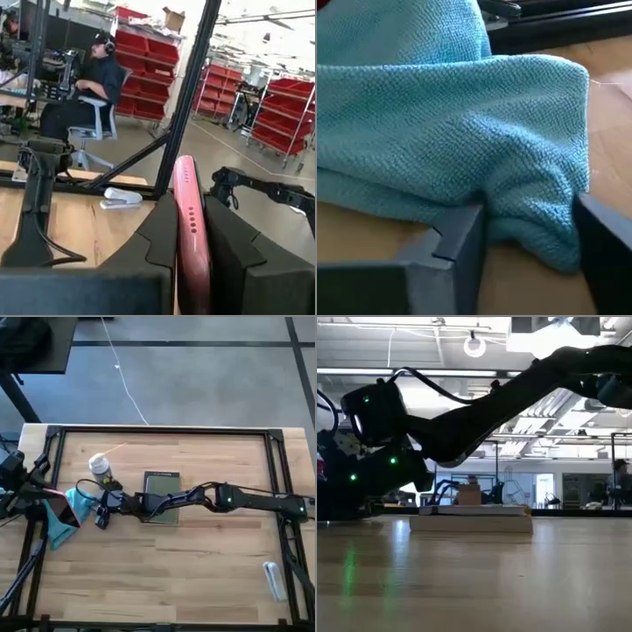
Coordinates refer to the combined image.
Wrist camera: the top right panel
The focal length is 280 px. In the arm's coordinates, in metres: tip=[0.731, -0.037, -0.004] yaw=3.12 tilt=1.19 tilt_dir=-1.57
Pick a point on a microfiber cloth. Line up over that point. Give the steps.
Microfiber cloth: pixel (412, 131)
Where the gripper would land: (536, 205)
Offset right in the picture ≈ -0.047 m
Offset up in the picture ≈ 0.019 m
Picture right, in the arm's axes = (cos(yaw), sin(yaw)) = (cos(3.12), sin(3.12)) = (-1.000, 0.022)
Picture up, in the arm's axes = (-sin(yaw), cos(yaw)) = (-0.022, -1.000)
Move = offset right * picture right + offset up * picture up = -0.047 * (-1.000, 0.022) + 0.019 * (-0.022, -1.000) = (0.047, -0.020) m
New position = tip + move = (0.731, -0.037) + (0.047, -0.020) = (0.778, -0.057) m
Distance to move = sqrt(0.047^2 + (-0.020)^2) = 0.051 m
Lined up to begin with (within 0.02 m)? 0.051 >= 0.02, so no
